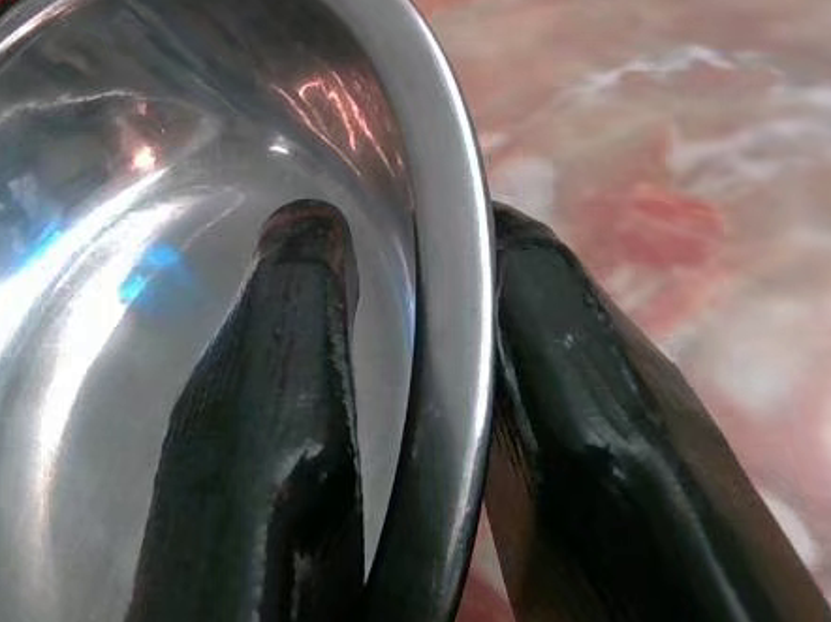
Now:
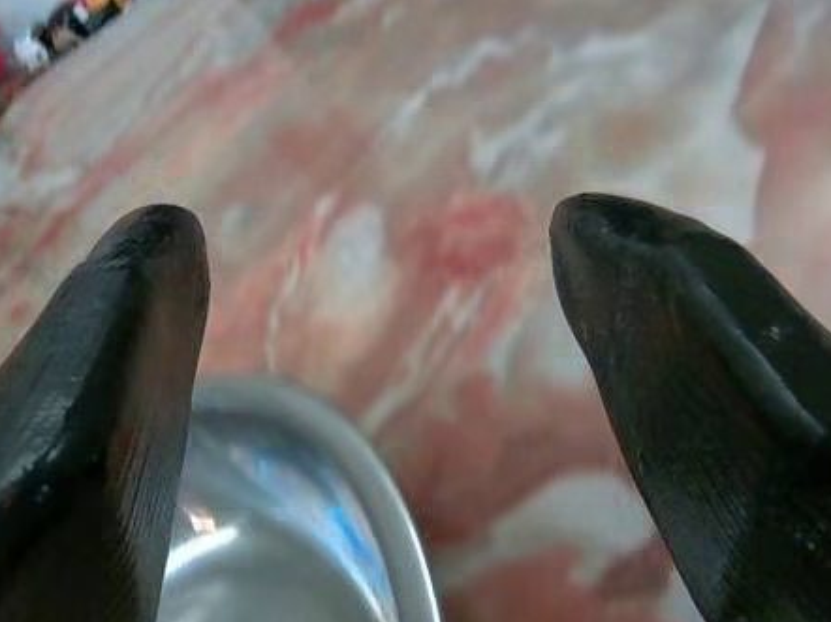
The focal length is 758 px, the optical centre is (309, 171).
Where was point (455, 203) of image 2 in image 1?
[642, 191]
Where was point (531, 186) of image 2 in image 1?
[730, 205]
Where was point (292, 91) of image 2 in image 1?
[462, 16]
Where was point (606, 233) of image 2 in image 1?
on the gripper
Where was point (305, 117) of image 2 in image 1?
[475, 47]
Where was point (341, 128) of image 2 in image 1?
[516, 73]
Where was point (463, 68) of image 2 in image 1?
[669, 63]
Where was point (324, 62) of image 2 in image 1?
[504, 2]
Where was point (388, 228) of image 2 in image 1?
[559, 187]
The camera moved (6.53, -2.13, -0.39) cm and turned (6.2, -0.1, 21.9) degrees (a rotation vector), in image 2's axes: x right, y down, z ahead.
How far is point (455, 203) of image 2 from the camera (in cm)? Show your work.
Same point in image 1: (642, 191)
Lens distortion: small
Without the rotation = (642, 191) rotated by (-6.2, 0.1, -21.9) degrees = (642, 145)
Parallax in x = 642 - 455 = 187 px
Pixels from centre = 642 - 309 = 333 px
Depth = (focal length × move right - pixels from centre × move ahead) / parallax = (758 × 6.53 - 333 × (-0.39)) / 187 = (4949.74 - (-129.87)) / 187 = 5079.61 / 187 = 27.2 cm
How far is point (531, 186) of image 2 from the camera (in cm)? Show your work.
Same point in image 1: (730, 205)
Lens distortion: small
Without the rotation = (730, 205) rotated by (-6.2, 0.1, -21.9) degrees = (729, 125)
Parallax in x = 729 - 531 = 198 px
Pixels from centre = 729 - 309 = 420 px
Depth = (focal length × move right - pixels from centre × move ahead) / parallax = (758 × 6.53 - 420 × (-0.39)) / 198 = (4949.74 - (-163.8)) / 198 = 5113.54 / 198 = 25.8 cm
